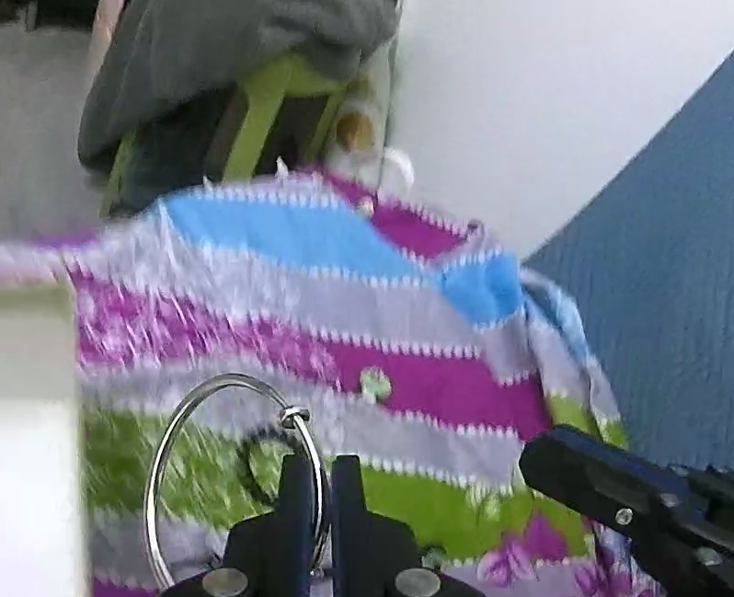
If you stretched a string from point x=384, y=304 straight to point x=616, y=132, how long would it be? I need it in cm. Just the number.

32.7

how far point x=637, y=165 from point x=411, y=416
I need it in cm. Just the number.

30.7

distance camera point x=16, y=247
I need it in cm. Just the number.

31.7

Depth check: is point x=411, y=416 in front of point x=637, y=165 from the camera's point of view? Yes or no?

Yes.

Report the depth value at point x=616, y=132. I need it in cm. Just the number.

54.9

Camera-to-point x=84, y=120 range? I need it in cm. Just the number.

86.9

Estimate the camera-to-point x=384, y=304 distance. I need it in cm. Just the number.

46.0

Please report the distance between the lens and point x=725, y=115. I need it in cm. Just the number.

39.9

